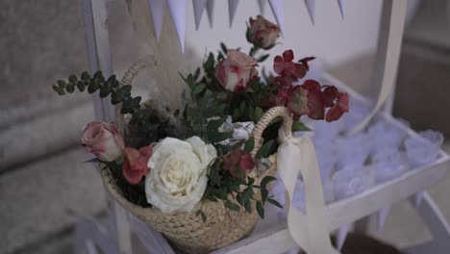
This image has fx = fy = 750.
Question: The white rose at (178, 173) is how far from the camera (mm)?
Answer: 820

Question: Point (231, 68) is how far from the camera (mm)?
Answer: 938

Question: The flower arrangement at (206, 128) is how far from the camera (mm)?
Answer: 895

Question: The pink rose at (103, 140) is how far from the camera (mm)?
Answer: 836

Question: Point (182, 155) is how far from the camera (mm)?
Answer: 829

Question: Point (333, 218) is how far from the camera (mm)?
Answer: 1060

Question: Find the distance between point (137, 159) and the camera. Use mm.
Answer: 816

